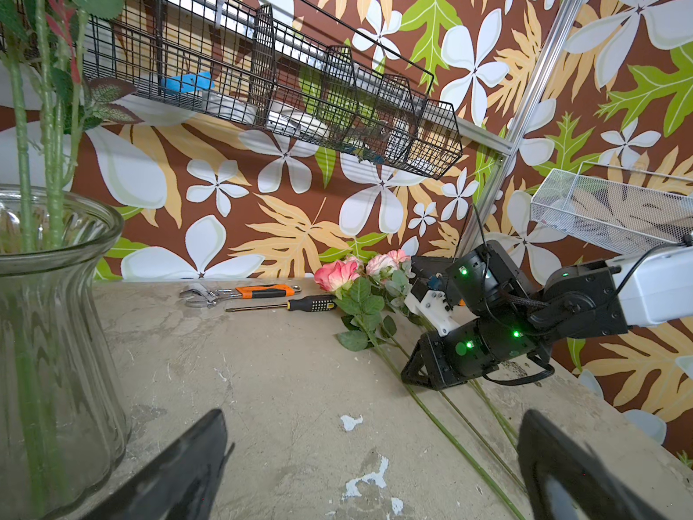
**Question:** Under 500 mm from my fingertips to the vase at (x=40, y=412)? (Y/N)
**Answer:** Y

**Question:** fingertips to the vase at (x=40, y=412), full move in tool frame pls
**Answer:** 221 mm left; 84 mm down; 69 mm forward

